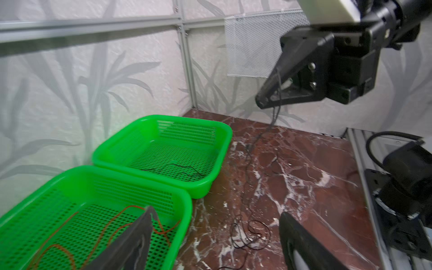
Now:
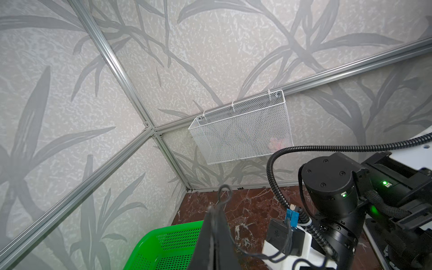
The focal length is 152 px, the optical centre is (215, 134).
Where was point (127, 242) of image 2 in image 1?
[129, 113]
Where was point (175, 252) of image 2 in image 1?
[170, 141]
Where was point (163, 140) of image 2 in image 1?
[187, 39]
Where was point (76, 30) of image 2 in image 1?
out of view
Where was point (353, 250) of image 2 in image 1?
moved
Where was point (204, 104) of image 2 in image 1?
[248, 5]
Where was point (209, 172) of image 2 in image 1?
[220, 97]
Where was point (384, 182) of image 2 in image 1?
moved
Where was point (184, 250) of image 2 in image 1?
[179, 142]
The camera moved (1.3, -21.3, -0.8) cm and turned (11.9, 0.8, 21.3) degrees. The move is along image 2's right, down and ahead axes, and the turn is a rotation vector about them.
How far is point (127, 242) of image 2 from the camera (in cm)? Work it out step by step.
Same point in image 1: (129, 113)
Lens distortion: small, but non-square pixels can throw off triangulation
Depth by eye ≈ 57.1 cm
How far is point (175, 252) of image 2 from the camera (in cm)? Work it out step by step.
Same point in image 1: (170, 141)
Lens distortion: small, but non-square pixels can throw off triangulation
Depth by eye ≈ 58.3 cm
